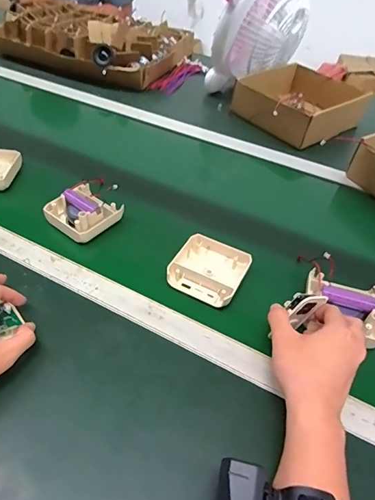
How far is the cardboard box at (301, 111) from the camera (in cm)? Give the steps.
Endpoints: (241, 79), (352, 129)
Actual span ≈ 26.0 cm
Span in the image = sqrt((352 - 241)^2 + (129 - 79)^2) = 122 px
Focal length ≈ 390 px
Distance = focal length * actual span / span in the image = 390 * 26.0 / 122 = 83.1 cm
